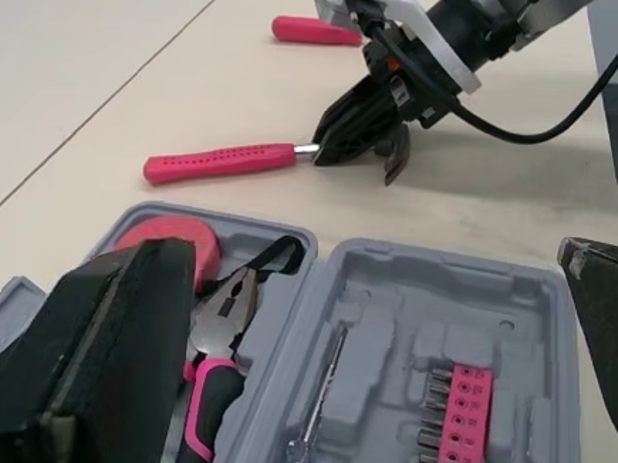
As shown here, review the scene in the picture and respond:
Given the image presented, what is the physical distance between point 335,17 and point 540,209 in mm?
162

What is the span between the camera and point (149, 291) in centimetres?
7.7

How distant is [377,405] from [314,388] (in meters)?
0.03

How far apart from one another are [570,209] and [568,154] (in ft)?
0.18

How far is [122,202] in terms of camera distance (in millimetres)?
362

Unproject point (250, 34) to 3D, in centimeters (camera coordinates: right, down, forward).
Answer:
(-5.6, -19.1, 53.7)

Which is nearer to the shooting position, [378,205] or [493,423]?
[493,423]

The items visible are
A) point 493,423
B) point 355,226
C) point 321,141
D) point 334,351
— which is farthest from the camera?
point 321,141

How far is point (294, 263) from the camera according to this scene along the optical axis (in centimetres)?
29.8

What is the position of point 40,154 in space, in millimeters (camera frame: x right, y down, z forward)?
(-196, -57, 411)

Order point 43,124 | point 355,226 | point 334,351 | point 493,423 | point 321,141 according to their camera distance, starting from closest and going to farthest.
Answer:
point 493,423 → point 334,351 → point 355,226 → point 321,141 → point 43,124

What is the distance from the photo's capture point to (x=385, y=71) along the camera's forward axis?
31.6 cm

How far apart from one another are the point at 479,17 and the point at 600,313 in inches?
9.92

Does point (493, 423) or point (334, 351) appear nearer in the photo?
point (493, 423)

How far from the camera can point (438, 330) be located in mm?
252

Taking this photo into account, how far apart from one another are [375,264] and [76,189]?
0.21m

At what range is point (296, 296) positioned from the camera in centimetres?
27.3

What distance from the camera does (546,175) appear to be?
1.140 ft

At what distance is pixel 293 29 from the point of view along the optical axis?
19.88 inches

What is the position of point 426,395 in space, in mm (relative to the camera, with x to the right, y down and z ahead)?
(49, 68, 236)

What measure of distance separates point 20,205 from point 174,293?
327 millimetres

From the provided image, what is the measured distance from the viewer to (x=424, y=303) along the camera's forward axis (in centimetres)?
27.4
